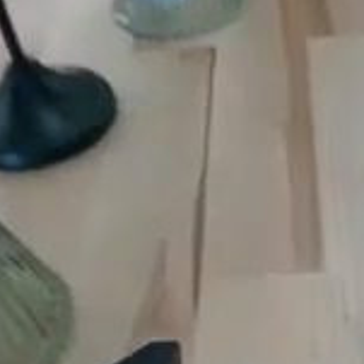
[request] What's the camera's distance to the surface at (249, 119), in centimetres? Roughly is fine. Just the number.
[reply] 34
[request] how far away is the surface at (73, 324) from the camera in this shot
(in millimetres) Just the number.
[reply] 266
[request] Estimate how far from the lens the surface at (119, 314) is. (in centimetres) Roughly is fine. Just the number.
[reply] 27
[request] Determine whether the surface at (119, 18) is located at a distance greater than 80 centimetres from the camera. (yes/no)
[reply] No.
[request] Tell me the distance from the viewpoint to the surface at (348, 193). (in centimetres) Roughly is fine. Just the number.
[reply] 29
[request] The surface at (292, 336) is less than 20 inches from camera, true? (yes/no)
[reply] Yes.
